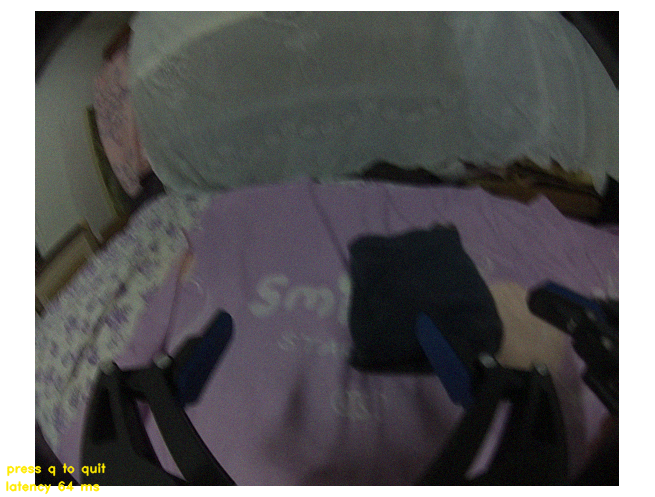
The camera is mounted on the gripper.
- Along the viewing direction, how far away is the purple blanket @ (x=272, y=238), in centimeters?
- 40.4 cm
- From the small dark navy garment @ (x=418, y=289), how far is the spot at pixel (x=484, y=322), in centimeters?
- 8.2 cm
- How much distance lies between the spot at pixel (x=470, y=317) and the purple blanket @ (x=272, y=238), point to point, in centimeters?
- 33.9 cm
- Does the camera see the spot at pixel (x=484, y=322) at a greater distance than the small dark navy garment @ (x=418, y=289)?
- No
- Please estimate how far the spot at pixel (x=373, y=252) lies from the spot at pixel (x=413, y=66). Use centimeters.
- 50.8 cm
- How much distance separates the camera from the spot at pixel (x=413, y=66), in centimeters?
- 39.3 cm
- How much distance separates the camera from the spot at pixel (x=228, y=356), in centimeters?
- 21.6 cm
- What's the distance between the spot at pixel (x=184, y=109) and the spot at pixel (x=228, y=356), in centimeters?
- 74.0 cm
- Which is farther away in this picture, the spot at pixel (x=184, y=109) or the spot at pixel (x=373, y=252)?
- The spot at pixel (x=184, y=109)
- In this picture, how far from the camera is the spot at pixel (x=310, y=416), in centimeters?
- 15.6 cm
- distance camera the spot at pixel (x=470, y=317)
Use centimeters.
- 17.3 cm
